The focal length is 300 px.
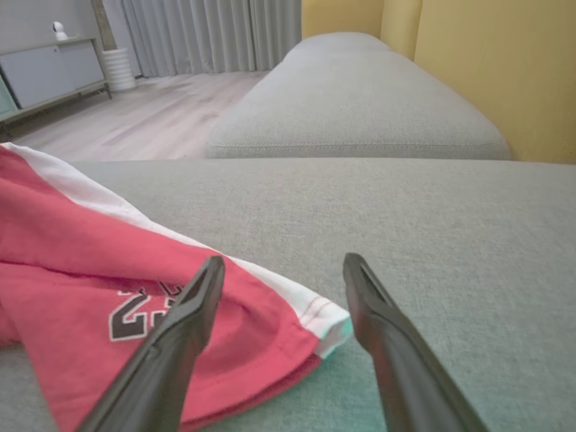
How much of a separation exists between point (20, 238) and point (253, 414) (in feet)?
0.60

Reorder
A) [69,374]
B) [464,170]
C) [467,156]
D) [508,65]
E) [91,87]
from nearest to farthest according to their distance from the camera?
[69,374]
[464,170]
[467,156]
[508,65]
[91,87]

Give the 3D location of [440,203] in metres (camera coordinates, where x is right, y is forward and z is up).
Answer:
(0.124, 0.246, 0.010)

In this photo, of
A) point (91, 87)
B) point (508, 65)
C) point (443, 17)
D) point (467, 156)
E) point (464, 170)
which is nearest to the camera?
point (464, 170)

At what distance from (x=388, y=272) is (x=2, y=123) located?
2576mm

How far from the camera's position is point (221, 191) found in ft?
0.91

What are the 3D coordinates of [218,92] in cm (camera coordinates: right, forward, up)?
(-59.0, 256.2, 103.5)

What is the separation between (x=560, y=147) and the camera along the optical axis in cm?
44.2

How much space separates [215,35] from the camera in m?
3.32

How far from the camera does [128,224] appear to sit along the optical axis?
0.19 meters

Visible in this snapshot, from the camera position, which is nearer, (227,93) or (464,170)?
(464,170)

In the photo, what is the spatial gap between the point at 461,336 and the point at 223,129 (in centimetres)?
52.9

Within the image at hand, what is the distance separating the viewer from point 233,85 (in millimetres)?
2786

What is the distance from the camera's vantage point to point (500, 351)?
136 millimetres

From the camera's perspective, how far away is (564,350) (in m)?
0.14

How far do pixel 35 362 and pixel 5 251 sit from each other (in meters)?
0.09

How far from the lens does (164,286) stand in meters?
0.16

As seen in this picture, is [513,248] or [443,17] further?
[443,17]

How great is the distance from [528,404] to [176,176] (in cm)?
32.2

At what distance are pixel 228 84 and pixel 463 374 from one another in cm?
308.7

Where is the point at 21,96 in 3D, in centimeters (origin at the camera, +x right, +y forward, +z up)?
(-172.9, 187.5, 77.9)

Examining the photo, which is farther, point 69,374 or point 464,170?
point 464,170

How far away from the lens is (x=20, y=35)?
7.040 ft
